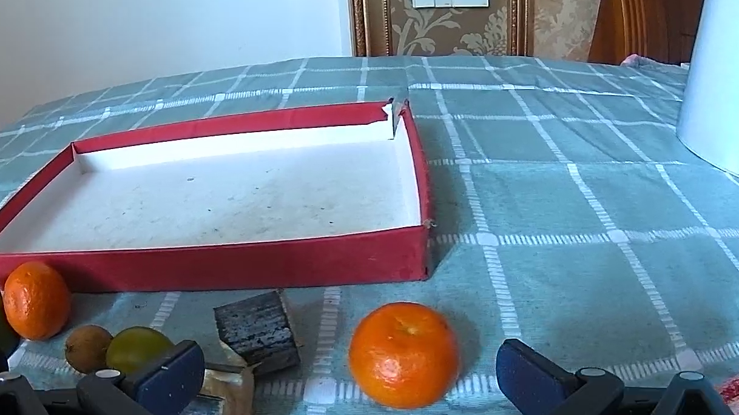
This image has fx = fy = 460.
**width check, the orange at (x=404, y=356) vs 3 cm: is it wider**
Yep

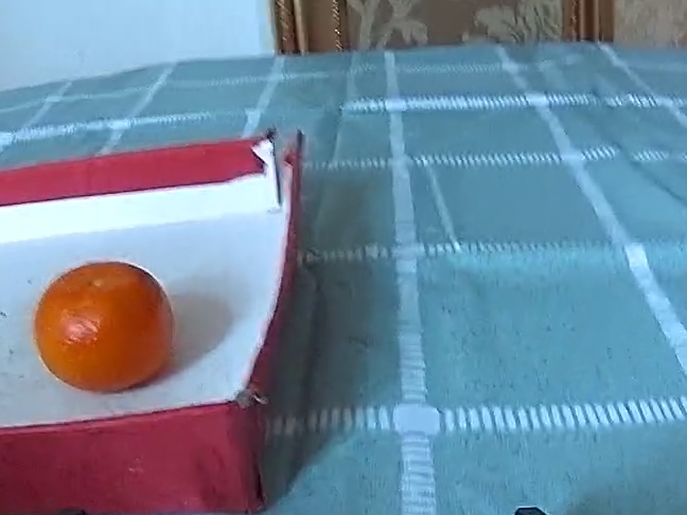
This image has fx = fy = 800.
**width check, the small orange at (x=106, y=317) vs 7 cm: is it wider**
Nope

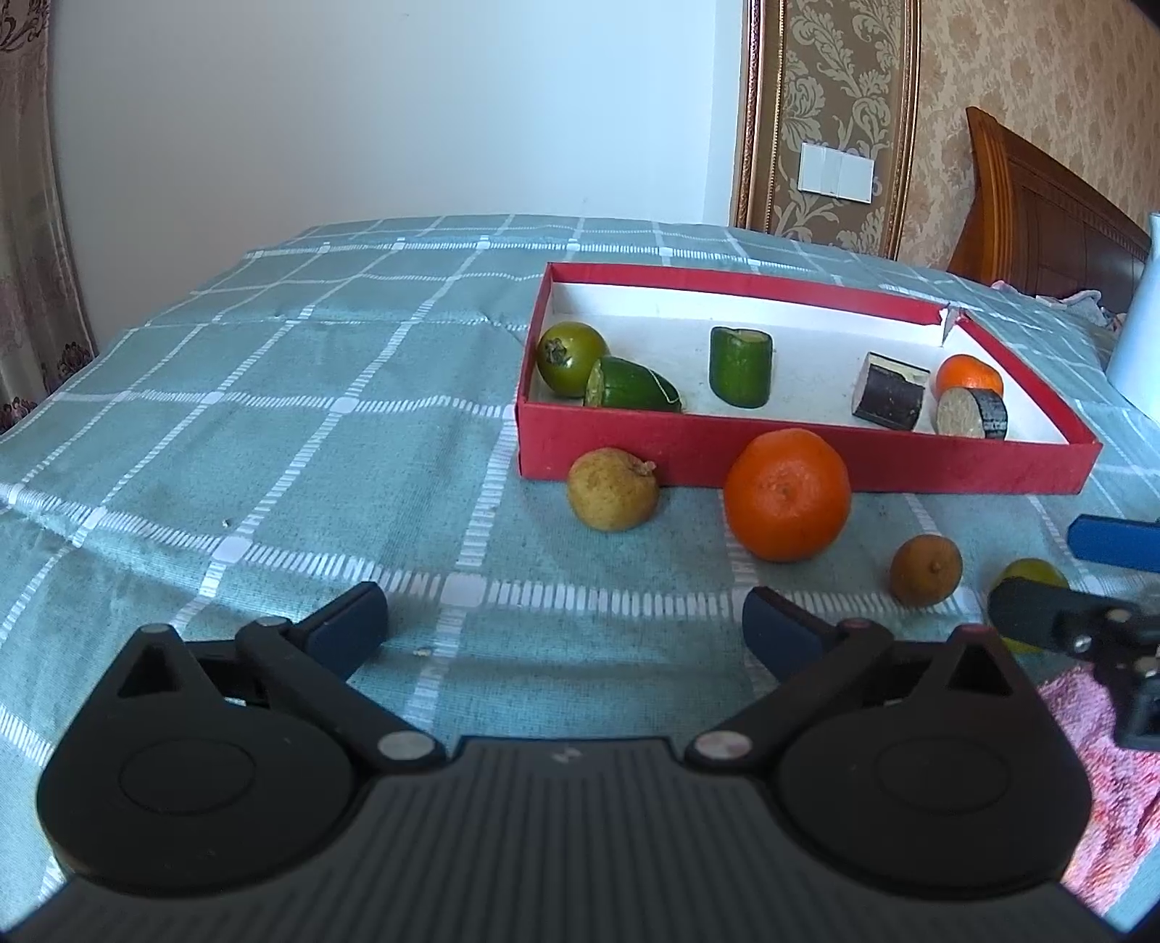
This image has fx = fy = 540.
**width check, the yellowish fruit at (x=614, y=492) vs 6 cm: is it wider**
Nope

